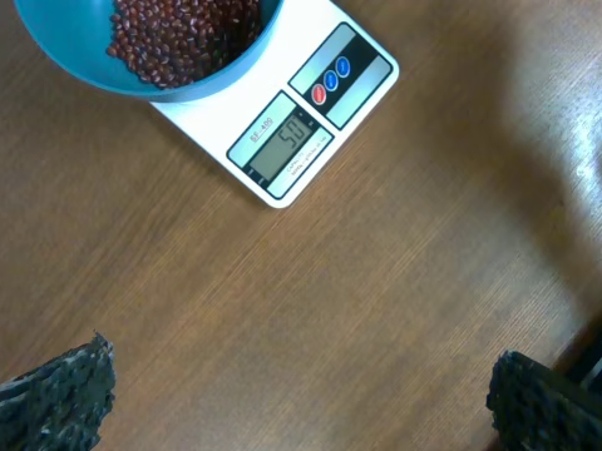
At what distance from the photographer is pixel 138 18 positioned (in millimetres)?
298

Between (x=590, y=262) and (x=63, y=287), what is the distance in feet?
1.416

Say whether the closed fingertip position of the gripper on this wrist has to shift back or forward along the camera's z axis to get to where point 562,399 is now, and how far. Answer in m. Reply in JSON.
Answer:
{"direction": "back", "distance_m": 0.022}

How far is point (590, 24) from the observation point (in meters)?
0.337

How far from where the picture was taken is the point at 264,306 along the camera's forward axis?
1.081 feet

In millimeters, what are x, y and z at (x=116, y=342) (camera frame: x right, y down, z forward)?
(-149, 95, 330)

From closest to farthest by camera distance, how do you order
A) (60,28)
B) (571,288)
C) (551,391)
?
(551,391), (60,28), (571,288)

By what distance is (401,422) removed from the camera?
322 millimetres

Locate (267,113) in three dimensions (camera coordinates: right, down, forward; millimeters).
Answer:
(-25, -87, 315)

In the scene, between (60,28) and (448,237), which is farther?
(448,237)

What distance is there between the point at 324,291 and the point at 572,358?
8.25 inches

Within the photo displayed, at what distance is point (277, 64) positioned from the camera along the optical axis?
12.43 inches

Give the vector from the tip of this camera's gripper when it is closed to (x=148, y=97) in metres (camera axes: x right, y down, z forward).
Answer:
(-0.091, -0.110, 0.147)

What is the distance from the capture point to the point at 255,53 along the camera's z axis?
24.8 centimetres

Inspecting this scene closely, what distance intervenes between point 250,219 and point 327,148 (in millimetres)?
85

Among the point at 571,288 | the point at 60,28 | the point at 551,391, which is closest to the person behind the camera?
the point at 551,391

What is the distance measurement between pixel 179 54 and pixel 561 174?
0.316 meters

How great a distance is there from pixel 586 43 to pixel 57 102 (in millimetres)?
448

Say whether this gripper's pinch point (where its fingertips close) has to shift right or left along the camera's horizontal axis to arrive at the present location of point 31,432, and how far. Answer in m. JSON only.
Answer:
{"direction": "left", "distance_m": 0.047}

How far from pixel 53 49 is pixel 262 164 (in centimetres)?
15.0

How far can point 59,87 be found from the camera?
343 millimetres

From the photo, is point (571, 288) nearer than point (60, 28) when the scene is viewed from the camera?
No

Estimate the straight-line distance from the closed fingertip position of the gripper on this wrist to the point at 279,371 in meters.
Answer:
0.246

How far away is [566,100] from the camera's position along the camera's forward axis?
13.14 inches

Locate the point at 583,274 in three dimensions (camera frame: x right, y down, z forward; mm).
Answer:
(232, 41, 326)

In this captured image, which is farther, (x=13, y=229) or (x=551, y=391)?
(x=13, y=229)

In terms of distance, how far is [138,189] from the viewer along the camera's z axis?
336 millimetres
